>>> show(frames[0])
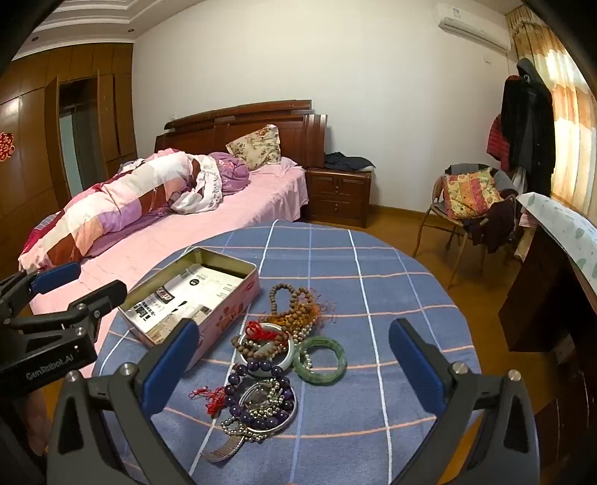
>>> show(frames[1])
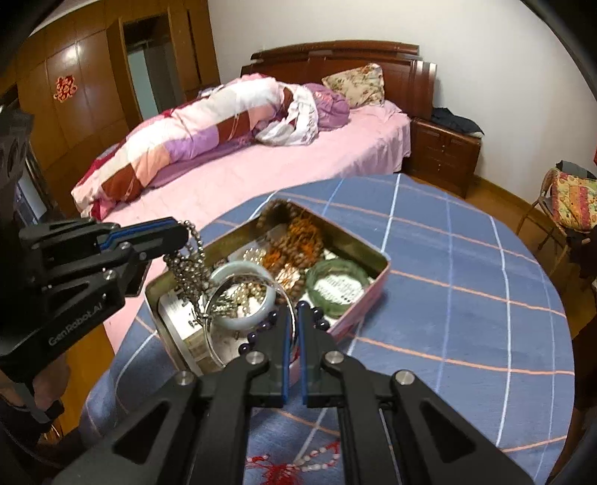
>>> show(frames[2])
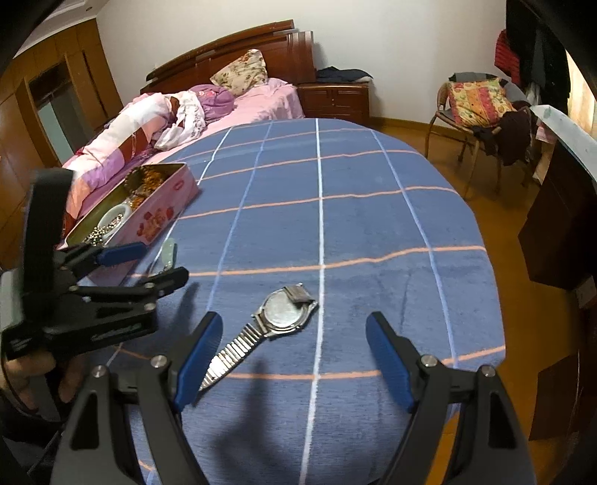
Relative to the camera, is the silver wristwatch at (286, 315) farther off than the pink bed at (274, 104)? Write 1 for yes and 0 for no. 0
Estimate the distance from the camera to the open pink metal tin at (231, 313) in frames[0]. 0.31 m
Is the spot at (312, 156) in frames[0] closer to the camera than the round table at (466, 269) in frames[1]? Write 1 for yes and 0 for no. 0
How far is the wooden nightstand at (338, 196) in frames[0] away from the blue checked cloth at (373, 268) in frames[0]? 1.49 m
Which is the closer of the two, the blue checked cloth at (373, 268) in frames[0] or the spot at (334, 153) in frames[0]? the blue checked cloth at (373, 268) in frames[0]
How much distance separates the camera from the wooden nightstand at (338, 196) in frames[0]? 1.80 m
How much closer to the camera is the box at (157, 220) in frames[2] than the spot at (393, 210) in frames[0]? 1.83 m
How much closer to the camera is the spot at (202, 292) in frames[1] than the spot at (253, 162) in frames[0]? 1.53 m
